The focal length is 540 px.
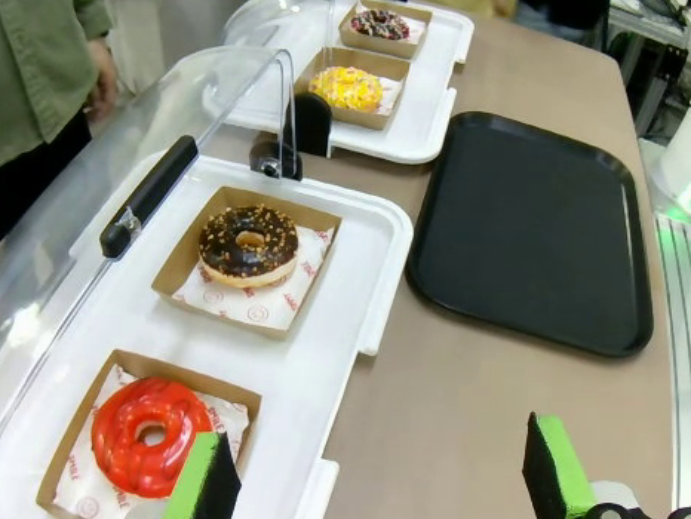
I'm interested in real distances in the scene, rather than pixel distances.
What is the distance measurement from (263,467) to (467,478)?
15.9 cm

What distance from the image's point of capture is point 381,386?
439 mm

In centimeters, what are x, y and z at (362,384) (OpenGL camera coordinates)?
(1.4, -10.4, -43.9)

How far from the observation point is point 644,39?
1550mm

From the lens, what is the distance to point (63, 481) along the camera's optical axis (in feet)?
1.121

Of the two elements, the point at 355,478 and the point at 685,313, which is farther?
the point at 685,313

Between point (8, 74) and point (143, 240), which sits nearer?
point (143, 240)

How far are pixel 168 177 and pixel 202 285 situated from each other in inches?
8.30

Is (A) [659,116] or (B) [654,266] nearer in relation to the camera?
(B) [654,266]

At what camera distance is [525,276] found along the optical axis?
1.746 feet

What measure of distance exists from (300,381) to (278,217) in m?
0.163

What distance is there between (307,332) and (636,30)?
146.3 cm

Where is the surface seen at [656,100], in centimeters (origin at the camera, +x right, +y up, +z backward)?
(111.4, 57.8, -165.1)

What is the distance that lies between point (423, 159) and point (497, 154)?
12.1cm

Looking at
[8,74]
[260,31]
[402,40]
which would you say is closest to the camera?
[260,31]

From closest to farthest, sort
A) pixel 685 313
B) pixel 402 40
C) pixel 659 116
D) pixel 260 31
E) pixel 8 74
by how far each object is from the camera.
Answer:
pixel 260 31 → pixel 8 74 → pixel 685 313 → pixel 402 40 → pixel 659 116

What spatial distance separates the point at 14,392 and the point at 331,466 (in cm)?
22.5

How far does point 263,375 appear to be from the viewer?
0.432 metres

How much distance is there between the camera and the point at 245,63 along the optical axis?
16.17 inches

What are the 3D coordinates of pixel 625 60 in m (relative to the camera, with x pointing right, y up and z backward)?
(0.990, 0.711, -1.639)

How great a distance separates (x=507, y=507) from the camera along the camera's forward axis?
375 millimetres

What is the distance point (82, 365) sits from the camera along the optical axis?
41.9 cm

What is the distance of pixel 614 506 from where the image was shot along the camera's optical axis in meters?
0.089
